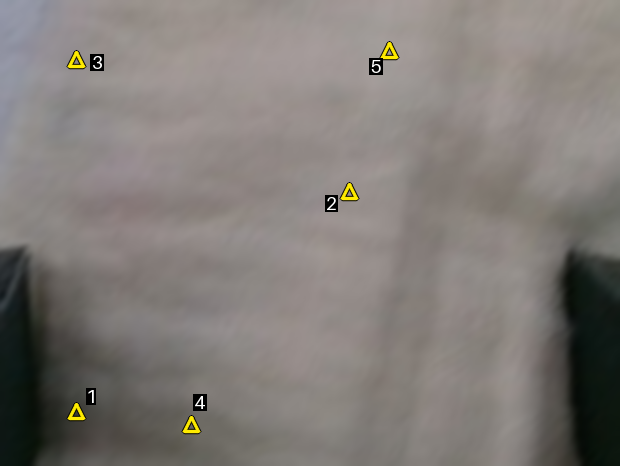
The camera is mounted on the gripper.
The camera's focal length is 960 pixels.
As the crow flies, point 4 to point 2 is 2.6 cm.
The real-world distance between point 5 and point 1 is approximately 4.5 cm.
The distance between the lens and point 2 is 9.0 cm.
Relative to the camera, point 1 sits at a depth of 8.7 cm.
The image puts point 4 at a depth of 8.5 cm.
